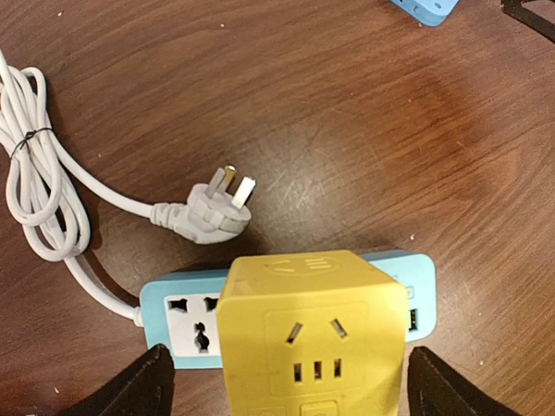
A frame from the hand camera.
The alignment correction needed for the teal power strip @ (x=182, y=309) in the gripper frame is 5.6 cm to the left and 2.4 cm down.
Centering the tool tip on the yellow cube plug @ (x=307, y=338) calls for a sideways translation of 0.5 cm to the right.
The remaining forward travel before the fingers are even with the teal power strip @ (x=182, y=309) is 5.0 cm.
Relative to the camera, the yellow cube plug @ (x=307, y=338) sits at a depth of 8.8 cm.
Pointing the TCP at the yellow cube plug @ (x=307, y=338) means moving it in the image up.
